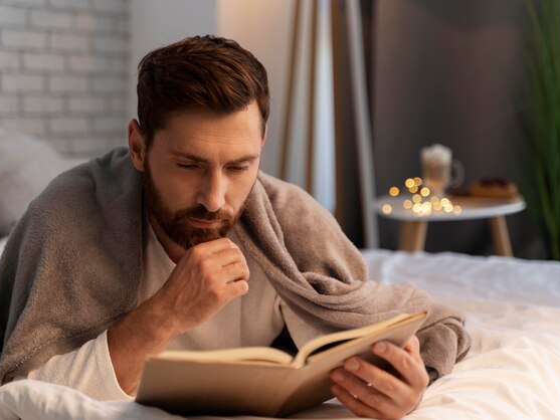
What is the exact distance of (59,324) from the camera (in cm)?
136

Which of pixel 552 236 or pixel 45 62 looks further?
pixel 552 236

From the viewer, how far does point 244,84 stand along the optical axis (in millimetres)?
1331

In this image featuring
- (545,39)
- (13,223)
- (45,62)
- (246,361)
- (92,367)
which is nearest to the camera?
(246,361)

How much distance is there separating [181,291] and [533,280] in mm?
1149

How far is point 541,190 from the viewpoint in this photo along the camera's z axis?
3.90 m

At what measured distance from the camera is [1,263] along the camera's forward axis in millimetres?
1453

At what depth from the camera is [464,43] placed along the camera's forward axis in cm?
411

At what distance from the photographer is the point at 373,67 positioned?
4.26 meters

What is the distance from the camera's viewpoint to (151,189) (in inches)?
54.6

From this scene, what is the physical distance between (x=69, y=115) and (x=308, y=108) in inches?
37.8

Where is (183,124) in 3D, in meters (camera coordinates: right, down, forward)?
(-0.13, -0.12, 1.31)

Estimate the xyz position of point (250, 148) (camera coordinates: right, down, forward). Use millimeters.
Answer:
(-41, -88, 1333)

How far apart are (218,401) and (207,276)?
223 mm

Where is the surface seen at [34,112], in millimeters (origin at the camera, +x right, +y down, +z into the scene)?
(-839, -335, 3210)

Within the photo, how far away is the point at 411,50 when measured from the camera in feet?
13.7

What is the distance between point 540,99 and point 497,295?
1.98 meters

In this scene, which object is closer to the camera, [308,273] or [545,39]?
[308,273]

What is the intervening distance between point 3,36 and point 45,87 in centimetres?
25

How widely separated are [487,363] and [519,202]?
2058 millimetres

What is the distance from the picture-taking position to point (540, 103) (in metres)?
3.85

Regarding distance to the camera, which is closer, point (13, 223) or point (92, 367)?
point (92, 367)

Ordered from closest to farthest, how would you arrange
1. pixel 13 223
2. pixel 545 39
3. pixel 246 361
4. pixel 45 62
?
pixel 246 361 < pixel 13 223 < pixel 45 62 < pixel 545 39
